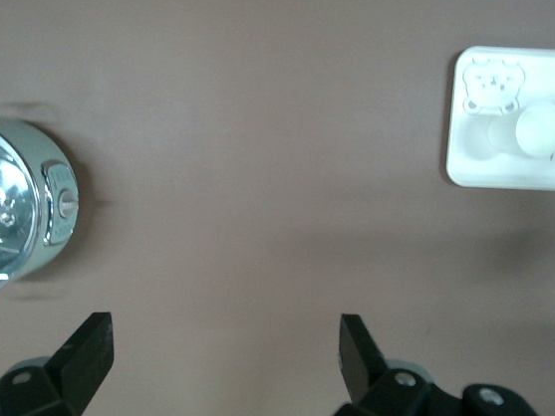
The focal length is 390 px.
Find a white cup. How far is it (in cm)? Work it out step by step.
Position in the image: (533, 130)
Opposite edges: (526, 107), (526, 155)
Size in pixels = 155 - 107 = 48 px
Actual size: about 7.0 cm
Distance from the camera = focal length * actual size / size in pixels = 390 * 7.0 / 48 = 56.9 cm
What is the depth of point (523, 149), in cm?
56.6
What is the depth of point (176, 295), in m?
0.648
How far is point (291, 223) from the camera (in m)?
0.640
